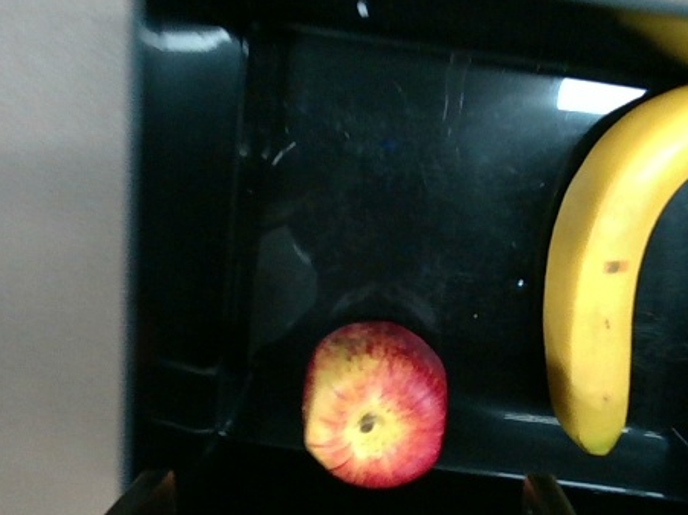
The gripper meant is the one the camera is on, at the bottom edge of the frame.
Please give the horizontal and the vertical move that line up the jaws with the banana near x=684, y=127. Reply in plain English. The alignment correction needed for the banana near x=684, y=127 in the tool frame is 13.5 centimeters right and 12.0 centimeters up.
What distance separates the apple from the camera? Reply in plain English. The camera is separated from the apple by 25.0 centimeters.
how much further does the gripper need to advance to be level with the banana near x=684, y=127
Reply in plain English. Counting only the direction the gripper points, the banana near x=684, y=127 is ahead of the jaw tips by 9.3 centimeters.
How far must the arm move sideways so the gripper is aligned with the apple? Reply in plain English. In the left-right direction, the apple is displaced from the claw by 0.6 centimeters right.
